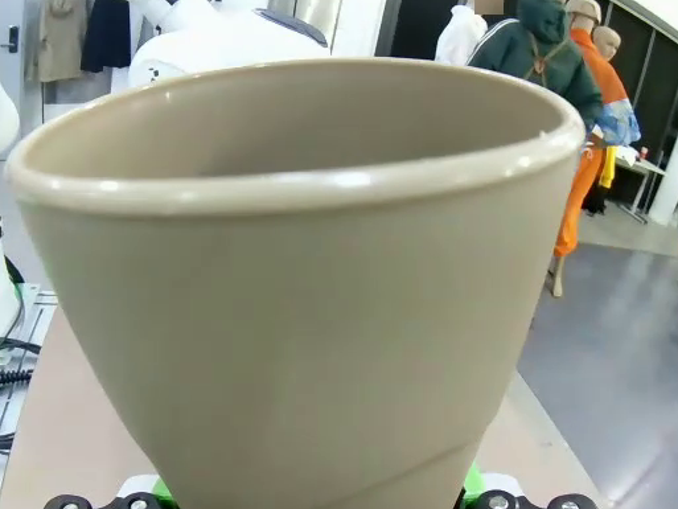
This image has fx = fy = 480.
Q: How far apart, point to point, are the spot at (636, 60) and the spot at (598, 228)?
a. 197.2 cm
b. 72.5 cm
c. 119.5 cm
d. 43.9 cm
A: a
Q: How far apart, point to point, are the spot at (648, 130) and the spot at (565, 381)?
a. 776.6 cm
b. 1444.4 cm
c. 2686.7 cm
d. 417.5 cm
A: d
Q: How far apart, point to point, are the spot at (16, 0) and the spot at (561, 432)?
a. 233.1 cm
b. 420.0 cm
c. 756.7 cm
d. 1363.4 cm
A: b
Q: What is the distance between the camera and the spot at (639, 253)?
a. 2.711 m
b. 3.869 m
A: b
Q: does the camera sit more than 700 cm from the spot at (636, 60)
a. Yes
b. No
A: b
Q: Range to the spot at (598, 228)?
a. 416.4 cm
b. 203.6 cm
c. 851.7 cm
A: a
